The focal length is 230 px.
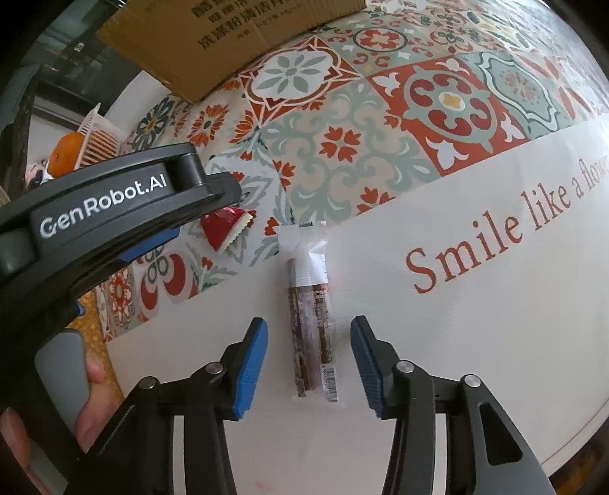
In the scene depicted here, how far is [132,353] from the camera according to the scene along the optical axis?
19.8 cm

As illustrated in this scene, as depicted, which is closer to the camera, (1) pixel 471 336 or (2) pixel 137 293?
(1) pixel 471 336

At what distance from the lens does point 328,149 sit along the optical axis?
0.141m

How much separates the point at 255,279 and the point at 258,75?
188 mm

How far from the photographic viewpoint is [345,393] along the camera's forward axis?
0.125 metres

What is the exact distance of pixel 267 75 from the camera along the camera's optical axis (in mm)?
164

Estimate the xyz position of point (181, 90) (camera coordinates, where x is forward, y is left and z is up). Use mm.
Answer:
(161, 126, 171)

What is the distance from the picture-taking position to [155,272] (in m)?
0.186

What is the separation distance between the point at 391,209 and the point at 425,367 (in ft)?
0.305

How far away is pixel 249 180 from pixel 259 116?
6.0cm

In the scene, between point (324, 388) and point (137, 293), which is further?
point (137, 293)

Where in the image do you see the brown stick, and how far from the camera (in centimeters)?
(310,324), 12.0 centimeters

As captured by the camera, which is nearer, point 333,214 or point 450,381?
point 450,381

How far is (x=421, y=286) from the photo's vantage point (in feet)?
0.385

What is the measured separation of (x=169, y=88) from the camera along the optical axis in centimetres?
15.1

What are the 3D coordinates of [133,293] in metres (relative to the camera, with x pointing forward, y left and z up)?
(0.198, 0.186, -0.033)

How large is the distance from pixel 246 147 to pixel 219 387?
0.163 metres

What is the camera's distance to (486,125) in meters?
0.105
